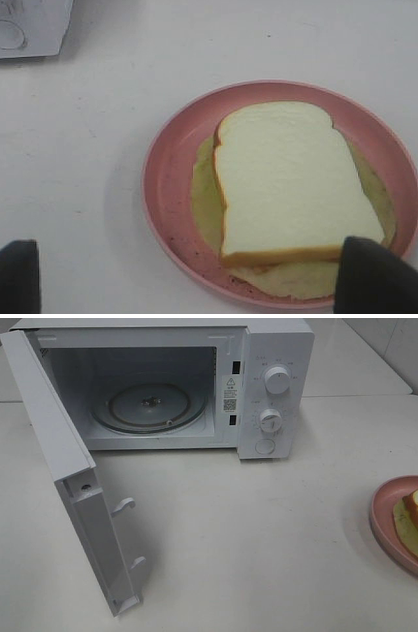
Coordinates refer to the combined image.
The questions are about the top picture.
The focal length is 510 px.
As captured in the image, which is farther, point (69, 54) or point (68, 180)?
point (69, 54)

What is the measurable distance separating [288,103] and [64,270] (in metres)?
0.219

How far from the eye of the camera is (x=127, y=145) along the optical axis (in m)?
0.461

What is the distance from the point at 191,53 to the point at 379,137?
21.3 centimetres

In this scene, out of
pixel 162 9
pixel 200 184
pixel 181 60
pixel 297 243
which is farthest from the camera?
pixel 162 9

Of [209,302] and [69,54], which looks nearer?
[209,302]

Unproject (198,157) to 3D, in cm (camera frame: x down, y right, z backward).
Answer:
(0.0, -0.9, -42.7)

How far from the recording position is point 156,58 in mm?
535

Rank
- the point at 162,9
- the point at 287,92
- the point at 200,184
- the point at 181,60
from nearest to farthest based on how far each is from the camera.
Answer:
the point at 200,184
the point at 287,92
the point at 181,60
the point at 162,9

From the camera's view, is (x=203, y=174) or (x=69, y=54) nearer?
(x=203, y=174)

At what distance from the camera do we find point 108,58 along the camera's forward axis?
1.762 feet

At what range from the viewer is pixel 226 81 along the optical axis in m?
0.509

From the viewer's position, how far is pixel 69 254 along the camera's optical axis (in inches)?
15.51

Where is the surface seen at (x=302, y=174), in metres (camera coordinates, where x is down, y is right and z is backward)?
(0.012, 0.067, -0.378)

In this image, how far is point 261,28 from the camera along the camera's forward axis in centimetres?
56.2

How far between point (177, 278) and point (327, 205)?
0.120 meters

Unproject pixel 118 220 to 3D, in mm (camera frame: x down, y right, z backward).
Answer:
(51, -72, -412)

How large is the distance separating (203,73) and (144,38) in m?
0.087

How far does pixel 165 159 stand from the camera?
0.434 m

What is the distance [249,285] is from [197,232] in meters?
0.058

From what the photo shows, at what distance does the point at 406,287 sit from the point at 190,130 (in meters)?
0.362

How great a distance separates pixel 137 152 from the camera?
1.495 feet

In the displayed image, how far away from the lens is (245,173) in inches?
14.92
